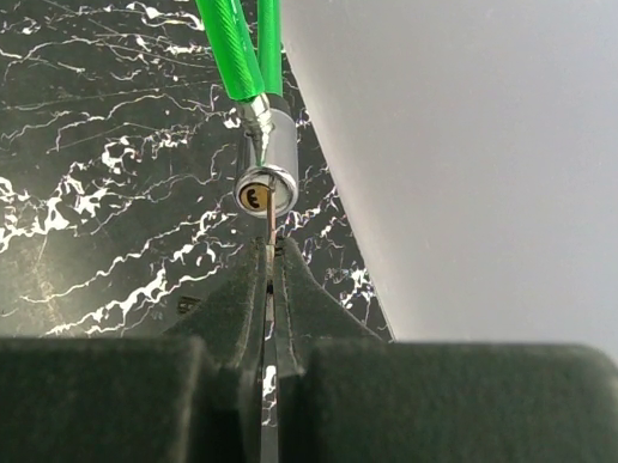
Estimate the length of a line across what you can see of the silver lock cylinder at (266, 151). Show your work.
True size ≈ 4.0 cm
Edges: (266, 95), (266, 215)
Size in pixels = 215 − 95 = 120 px
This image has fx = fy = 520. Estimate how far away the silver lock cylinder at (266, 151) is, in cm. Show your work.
Distance = focal length × true size / size in pixels = 520 × 4.0 / 120 = 17.3 cm
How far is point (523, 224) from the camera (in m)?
0.71
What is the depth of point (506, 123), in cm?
68.6
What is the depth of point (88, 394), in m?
0.03
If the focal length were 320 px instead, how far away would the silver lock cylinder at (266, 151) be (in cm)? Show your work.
Distance = focal length × true size / size in pixels = 320 × 4.0 / 120 = 10.7 cm
